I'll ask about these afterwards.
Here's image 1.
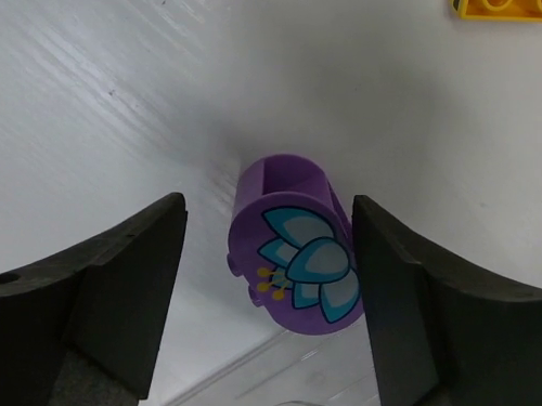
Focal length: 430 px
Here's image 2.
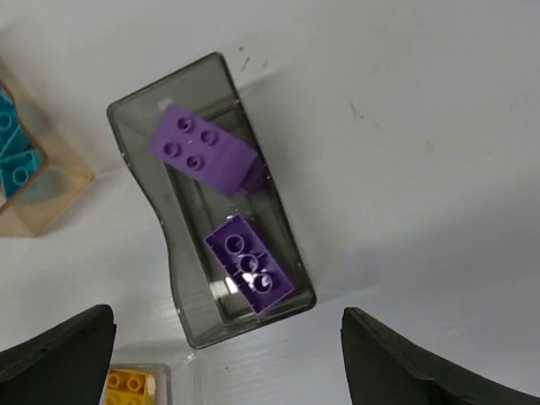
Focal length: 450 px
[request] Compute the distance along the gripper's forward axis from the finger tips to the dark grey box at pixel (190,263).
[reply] 4.6 inches
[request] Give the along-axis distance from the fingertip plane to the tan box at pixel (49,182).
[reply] 6.8 inches
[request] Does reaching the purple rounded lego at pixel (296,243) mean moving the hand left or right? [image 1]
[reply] right
